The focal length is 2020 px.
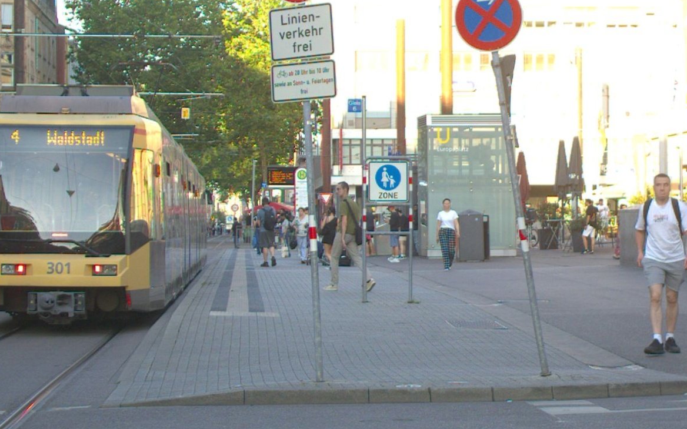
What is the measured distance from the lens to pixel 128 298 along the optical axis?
2755 cm

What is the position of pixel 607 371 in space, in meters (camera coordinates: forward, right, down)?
(19.05, 2.50, 1.48)

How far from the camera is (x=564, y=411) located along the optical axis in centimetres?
1548

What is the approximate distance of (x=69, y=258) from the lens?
26.7 metres

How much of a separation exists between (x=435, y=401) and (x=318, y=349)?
502cm

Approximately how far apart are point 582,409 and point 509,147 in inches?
1889

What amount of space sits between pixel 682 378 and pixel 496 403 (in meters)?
2.17

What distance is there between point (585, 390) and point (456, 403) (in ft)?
3.64

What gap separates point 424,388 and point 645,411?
6.65 feet

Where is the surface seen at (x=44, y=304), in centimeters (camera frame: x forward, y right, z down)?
(2778, -410, 122)

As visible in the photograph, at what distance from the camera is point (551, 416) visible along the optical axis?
14987mm

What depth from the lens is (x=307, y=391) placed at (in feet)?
53.2

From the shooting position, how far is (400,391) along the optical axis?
53.4ft

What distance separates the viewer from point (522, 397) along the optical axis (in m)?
16.3

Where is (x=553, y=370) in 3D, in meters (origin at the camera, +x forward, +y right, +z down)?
(18.99, 1.99, 1.47)

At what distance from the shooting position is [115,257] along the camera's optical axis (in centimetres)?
2674

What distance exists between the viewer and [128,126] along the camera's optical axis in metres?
27.4
